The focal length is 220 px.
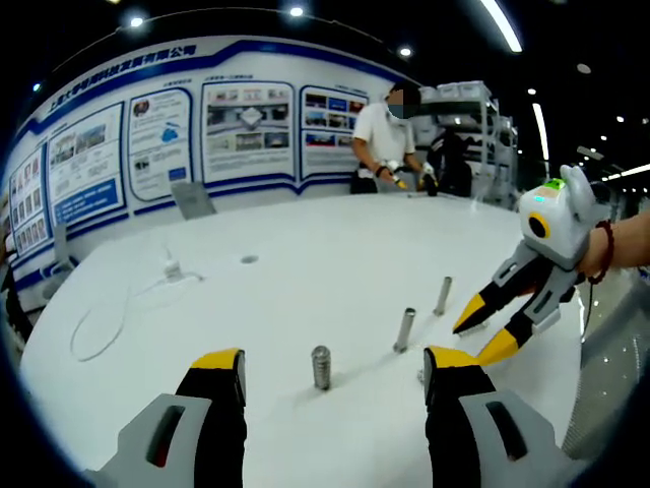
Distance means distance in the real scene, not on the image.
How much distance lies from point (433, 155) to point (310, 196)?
1483mm

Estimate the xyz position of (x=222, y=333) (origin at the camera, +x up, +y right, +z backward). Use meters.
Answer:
(-0.112, -0.142, -0.242)

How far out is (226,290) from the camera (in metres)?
0.338

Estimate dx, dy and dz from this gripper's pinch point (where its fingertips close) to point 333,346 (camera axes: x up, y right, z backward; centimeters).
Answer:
(-5.5, 0.0, -11.9)

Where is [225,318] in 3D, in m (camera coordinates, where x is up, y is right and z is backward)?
(-0.100, -0.150, -0.271)

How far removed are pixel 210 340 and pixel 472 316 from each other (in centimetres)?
31.2

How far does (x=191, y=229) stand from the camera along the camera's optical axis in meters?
0.682

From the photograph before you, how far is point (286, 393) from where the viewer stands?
17.2cm

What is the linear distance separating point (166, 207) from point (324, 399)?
85.04 inches

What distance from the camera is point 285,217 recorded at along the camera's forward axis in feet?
2.554

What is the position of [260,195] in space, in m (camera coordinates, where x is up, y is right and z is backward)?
(0.545, -0.718, -2.069)

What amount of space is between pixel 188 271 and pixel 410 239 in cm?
56.0

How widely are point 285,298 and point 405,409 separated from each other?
0.234m

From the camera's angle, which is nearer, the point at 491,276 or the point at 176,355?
the point at 176,355

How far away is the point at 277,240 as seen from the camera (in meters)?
0.555

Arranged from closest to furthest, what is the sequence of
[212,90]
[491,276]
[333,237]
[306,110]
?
1. [491,276]
2. [333,237]
3. [212,90]
4. [306,110]

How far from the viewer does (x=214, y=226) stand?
69.8 centimetres

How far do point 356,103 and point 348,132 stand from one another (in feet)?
1.430

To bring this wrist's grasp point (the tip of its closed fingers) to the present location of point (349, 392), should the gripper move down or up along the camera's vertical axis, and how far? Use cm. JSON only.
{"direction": "down", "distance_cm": 8.1}

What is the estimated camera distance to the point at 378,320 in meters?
0.275

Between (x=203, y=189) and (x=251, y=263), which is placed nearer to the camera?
(x=251, y=263)

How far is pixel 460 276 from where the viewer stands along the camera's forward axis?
369mm

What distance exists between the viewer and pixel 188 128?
4.658ft

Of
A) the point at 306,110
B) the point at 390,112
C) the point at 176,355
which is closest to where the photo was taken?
the point at 176,355

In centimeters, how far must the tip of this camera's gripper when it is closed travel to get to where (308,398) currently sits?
10.3

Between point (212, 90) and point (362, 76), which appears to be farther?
point (362, 76)

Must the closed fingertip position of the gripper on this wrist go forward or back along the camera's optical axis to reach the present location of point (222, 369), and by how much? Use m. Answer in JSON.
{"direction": "back", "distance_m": 0.036}
